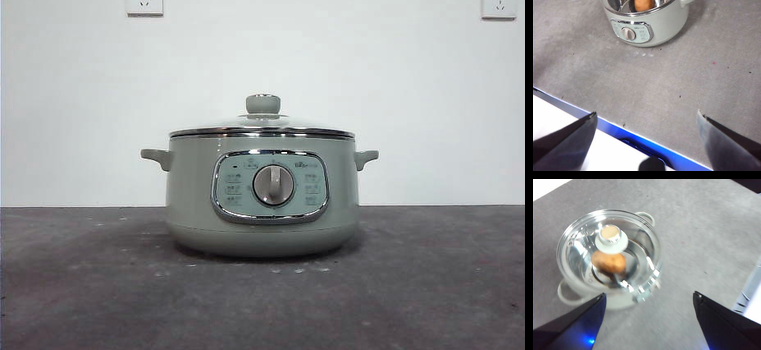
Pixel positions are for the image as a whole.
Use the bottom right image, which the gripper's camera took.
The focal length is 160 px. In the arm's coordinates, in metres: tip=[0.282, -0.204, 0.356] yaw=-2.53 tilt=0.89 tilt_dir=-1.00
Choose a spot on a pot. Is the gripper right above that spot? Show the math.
Pot: pixel (609, 259)
Spot straight below the gripper: (642, 341)
Gap right in the image ≈ -0.088 m
Gap up in the image ≈ 0.174 m
Image right, in the arm's axes = (cos(yaw), sin(yaw)) = (cos(-2.53), sin(-2.53)) = (-0.819, -0.574)
Image up, in the arm's axes = (-sin(yaw), cos(yaw)) = (0.574, -0.819)
Move = gap right × image right + gap up × image up = -0.088 × (-0.819, -0.574) + 0.174 × (0.574, -0.819) = (0.172, -0.092) m
Goal = tip + move = (0.282, -0.204) + (0.172, -0.092) = (0.454, -0.296) m
Distance to move = √(0.172² + (-0.092)²) = 0.195 m
Lined up (within 0.02 m)? 0.195 ≥ 0.02, so no
